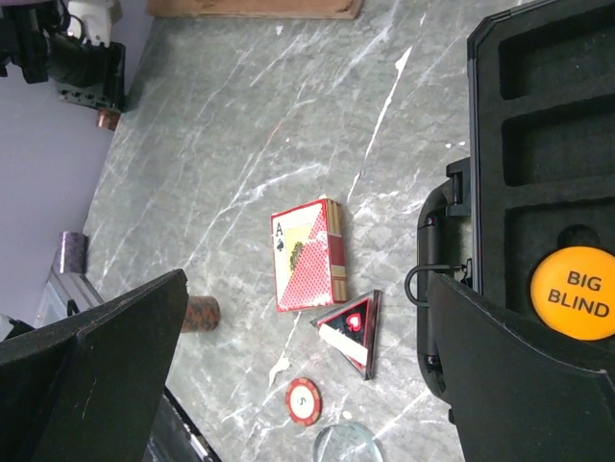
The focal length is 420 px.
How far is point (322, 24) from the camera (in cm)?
42.1
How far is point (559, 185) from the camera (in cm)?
21.7
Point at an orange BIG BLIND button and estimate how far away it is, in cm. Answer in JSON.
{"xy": [584, 284], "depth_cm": 21.7}
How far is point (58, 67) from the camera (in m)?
0.542
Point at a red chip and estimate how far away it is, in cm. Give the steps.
Location: (304, 403)
Opposite edges: (303, 378), (303, 424)
Span in the image = 424 - 378 = 46 px
True span ≈ 3.9 cm
Distance = focal length × true span / span in the image = 420 × 3.9 / 46 = 35.6 cm
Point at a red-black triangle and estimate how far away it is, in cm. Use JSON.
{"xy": [352, 318], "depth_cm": 34.0}
